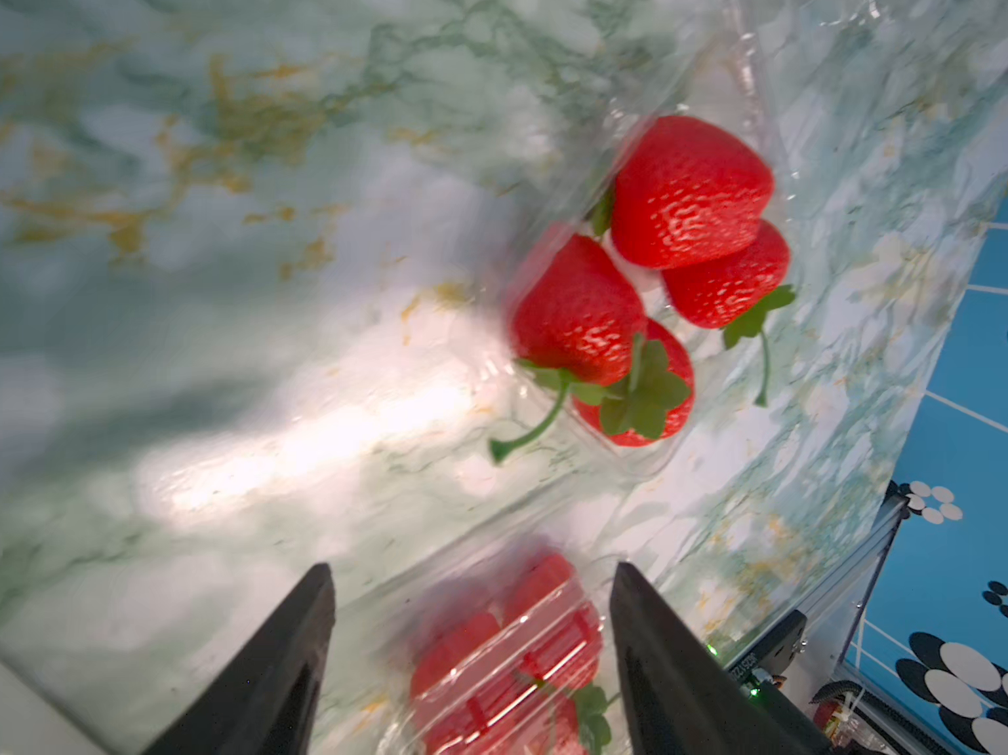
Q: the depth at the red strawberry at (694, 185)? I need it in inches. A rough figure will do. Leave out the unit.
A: 5
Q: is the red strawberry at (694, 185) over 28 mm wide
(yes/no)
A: yes
